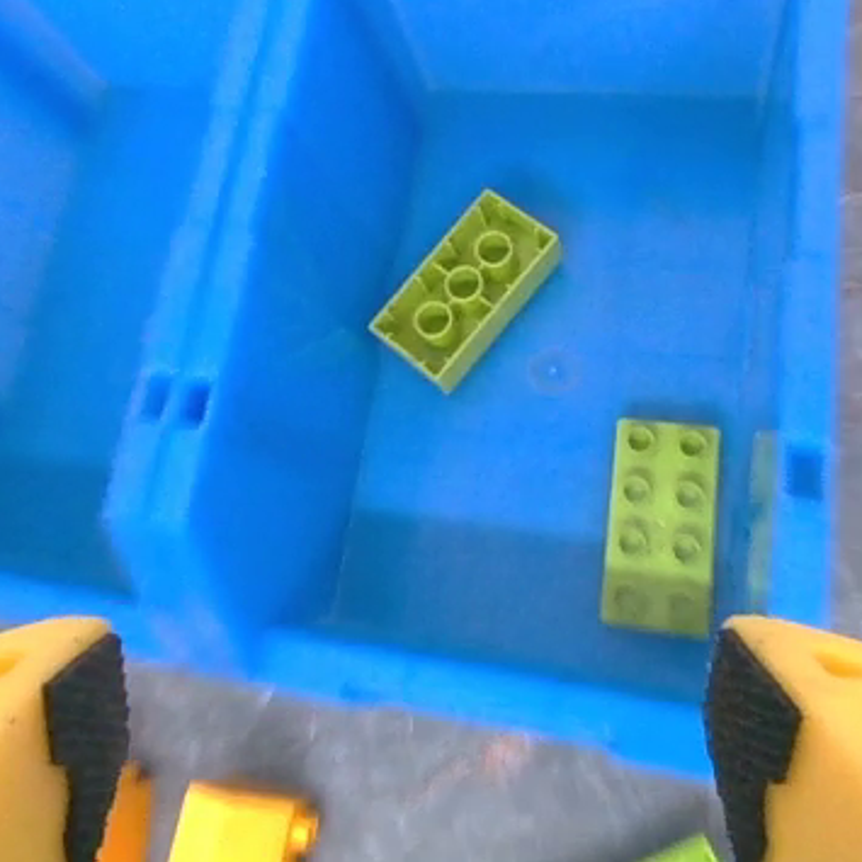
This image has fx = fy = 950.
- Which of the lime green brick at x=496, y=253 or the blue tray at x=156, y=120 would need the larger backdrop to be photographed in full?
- the blue tray
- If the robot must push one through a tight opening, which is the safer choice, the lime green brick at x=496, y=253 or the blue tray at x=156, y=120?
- the lime green brick
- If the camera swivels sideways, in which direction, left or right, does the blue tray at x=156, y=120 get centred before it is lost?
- left
